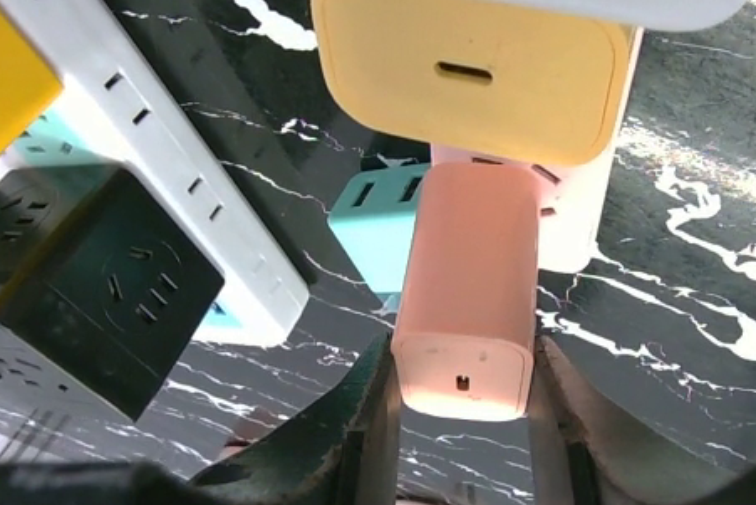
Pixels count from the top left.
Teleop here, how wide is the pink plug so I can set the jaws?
27 mm
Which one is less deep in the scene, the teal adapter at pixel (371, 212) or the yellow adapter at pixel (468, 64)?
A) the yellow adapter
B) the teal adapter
A)
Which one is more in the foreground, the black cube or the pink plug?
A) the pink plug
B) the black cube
A)
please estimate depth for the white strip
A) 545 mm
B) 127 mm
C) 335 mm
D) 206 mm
D)
